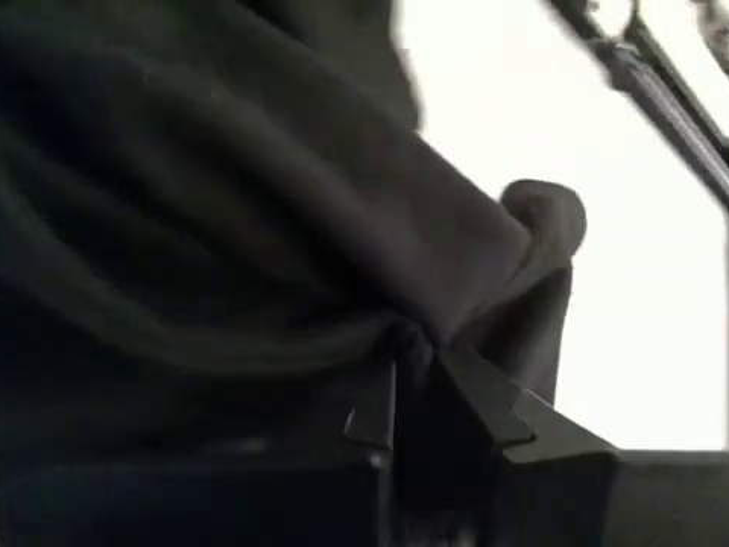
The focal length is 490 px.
[INFO] the spot at pixel (497, 523) depth from viewpoint: 6.0 cm
[INFO] sensor-to-spot at pixel (719, 356) distance: 46.0 cm
[INFO] viewer distance to the spot at pixel (429, 338): 10.0 cm
[INFO] the spot at pixel (659, 432) distance from viewpoint: 37.2 cm
[INFO] camera proximity the spot at pixel (67, 342) vs the spot at pixel (658, 91): The spot at pixel (67, 342)
